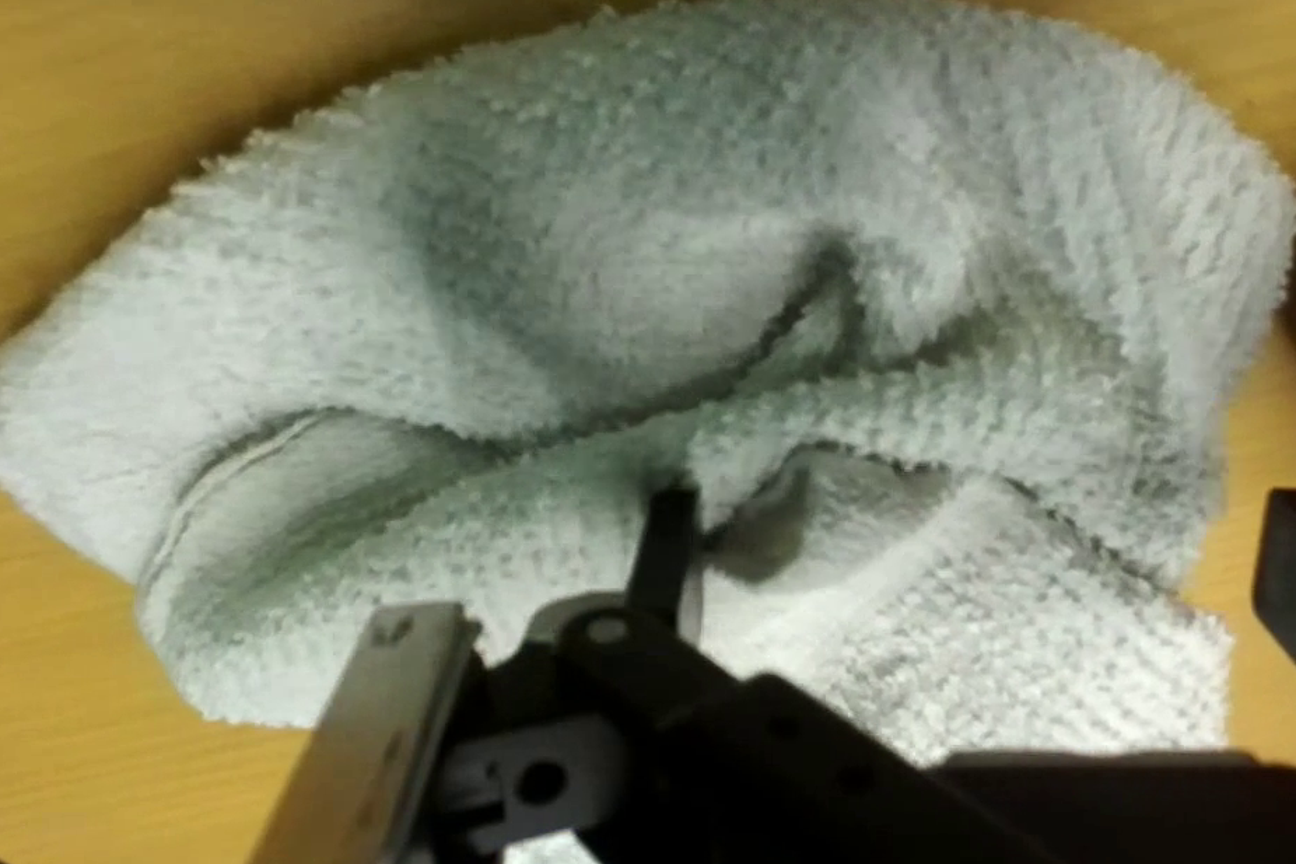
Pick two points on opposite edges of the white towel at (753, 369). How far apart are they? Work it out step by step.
Real size ≈ 18.8 cm
Endpoints: (26, 330), (1232, 395)
Size in the image = sqrt((1232 - 26)^2 + (395 - 330)^2) = 1208 px
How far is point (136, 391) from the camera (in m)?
0.156
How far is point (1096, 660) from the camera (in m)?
0.171
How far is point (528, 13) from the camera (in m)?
0.141
